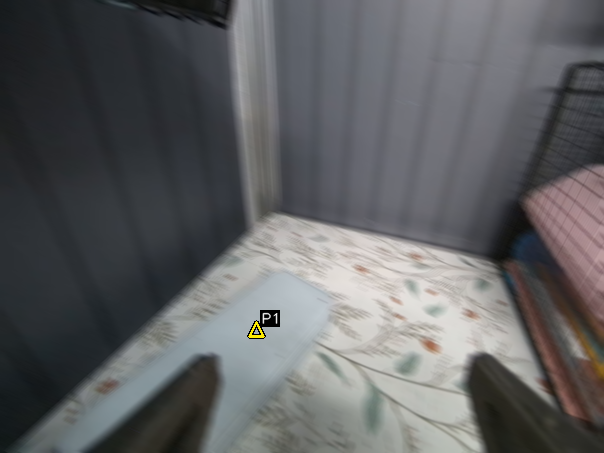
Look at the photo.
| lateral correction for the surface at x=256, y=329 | left by 0.076 m |
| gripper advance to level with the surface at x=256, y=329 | 0.111 m |
